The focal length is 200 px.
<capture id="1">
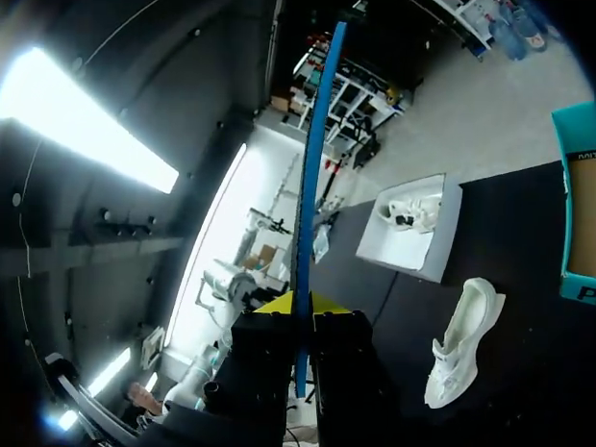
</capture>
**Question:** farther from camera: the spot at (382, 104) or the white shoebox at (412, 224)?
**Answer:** The spot at (382, 104).

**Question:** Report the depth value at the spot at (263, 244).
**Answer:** 4.45 m.

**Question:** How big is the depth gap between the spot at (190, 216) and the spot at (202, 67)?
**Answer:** 2.09 m.

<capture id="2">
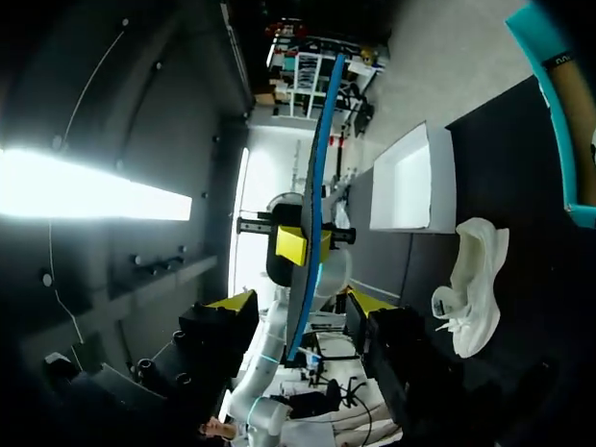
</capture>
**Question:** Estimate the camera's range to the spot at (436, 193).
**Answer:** 0.40 m.

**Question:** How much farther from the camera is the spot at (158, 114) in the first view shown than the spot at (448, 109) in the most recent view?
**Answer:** 1.05 m.

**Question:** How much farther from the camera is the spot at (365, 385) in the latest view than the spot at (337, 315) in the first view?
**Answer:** 1.87 m.

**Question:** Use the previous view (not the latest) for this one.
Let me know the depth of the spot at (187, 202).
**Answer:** 4.51 m.

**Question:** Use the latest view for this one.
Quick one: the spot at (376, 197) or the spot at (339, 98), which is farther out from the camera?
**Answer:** The spot at (339, 98).

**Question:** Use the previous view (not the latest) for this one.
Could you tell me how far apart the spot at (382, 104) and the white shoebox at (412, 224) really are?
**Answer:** 3.16 m.

